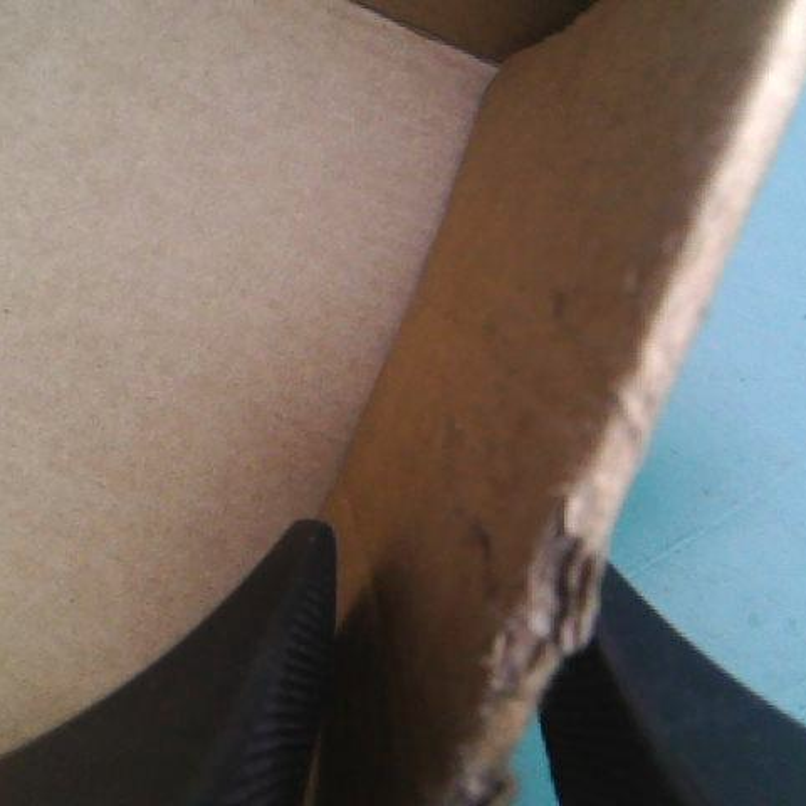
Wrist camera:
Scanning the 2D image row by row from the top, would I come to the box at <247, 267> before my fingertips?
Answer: yes
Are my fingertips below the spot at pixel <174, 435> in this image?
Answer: yes
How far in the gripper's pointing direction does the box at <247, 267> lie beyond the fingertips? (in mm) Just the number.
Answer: 51
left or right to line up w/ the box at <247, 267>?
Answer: left
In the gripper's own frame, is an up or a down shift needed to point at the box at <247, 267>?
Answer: up
